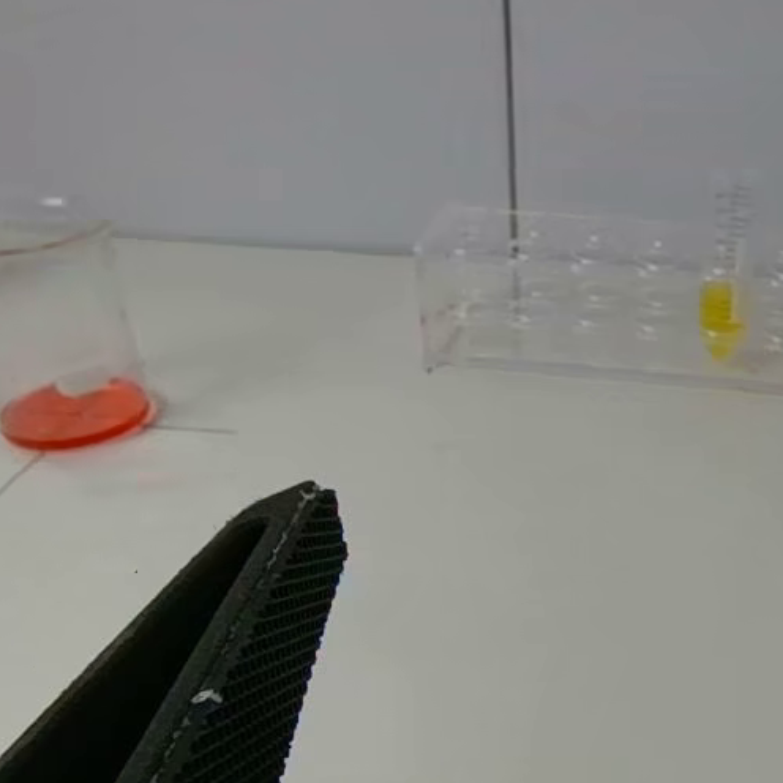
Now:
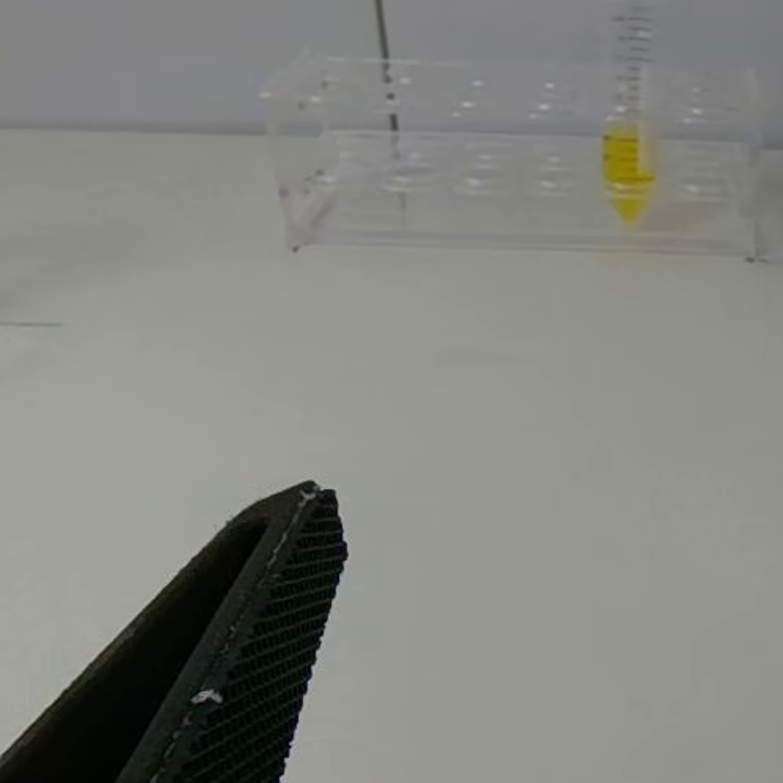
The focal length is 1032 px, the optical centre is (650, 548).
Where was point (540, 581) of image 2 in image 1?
[631, 687]
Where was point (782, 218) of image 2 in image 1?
out of view
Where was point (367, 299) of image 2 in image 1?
[491, 424]
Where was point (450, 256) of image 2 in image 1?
[562, 387]
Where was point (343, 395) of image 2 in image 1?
[470, 511]
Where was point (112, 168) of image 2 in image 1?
[276, 289]
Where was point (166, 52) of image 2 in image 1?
[327, 191]
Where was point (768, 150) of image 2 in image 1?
out of view
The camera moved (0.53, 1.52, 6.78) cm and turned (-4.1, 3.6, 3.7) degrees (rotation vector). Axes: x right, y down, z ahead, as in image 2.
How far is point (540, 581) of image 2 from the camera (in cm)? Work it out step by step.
In image 1: (631, 687)
Lens distortion: small
Corrected for the turn = (631, 687) rotated by (4.1, -3.6, -3.7) degrees = (573, 616)
Parallax in y = 616 − 581 = 35 px
Pixels from centre = 616 − 548 = 68 px
Depth = (focal length × move down − pixels from centre × move ahead) / parallax = (1032 × 1.52 − 68 × 6.78) / 35 = (1568.64 − 461.04) / 35 = 1107.6 / 35 = 31.6 cm
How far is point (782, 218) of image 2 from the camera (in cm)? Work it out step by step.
In image 1: out of view, so can't triangulate
Depth by eye ≈ 56.3 cm
